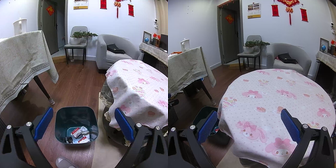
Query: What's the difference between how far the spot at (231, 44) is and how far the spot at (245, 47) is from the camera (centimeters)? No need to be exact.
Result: 105 cm
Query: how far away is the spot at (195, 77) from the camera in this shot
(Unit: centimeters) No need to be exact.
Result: 58 cm
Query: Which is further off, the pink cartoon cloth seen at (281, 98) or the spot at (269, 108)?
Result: the pink cartoon cloth seen at (281, 98)
